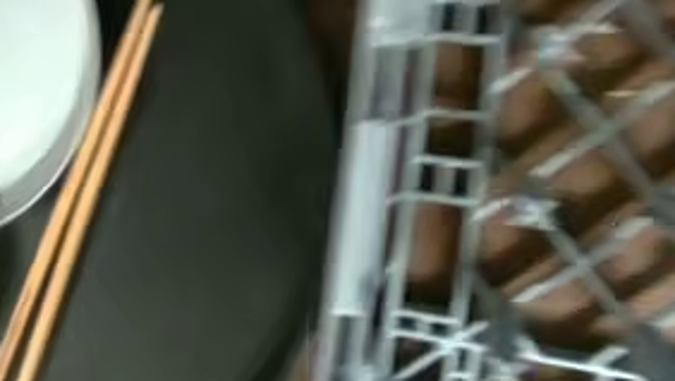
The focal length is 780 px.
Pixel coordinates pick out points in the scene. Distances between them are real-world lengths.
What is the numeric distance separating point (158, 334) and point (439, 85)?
0.182 metres

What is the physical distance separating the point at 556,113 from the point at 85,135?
0.218 m

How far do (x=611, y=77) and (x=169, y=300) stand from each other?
8.81 inches

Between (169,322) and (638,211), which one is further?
(169,322)

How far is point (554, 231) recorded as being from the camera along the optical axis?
330 mm

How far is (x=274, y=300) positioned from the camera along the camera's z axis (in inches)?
14.56

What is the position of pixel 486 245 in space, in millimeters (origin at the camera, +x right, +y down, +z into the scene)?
(62, 23, 346)

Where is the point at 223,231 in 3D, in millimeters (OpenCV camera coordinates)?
(-55, 19, 371)

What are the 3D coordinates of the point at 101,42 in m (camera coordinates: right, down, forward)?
(-0.117, -0.073, 0.371)

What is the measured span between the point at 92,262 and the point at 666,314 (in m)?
0.260

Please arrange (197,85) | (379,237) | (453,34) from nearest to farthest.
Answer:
1. (379,237)
2. (453,34)
3. (197,85)

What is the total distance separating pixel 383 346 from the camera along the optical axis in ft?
1.117

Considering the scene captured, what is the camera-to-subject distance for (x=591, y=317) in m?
0.344

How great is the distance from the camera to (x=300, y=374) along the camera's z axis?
0.375 metres

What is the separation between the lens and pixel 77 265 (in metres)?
0.389

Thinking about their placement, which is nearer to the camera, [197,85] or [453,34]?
[453,34]

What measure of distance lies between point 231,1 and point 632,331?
0.717 feet

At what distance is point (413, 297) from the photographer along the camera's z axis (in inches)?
13.91

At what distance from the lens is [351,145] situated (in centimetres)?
25.4

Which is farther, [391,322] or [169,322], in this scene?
[169,322]

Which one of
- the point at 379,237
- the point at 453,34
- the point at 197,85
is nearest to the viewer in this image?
the point at 379,237

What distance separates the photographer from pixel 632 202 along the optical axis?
0.336 meters

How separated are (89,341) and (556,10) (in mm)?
272
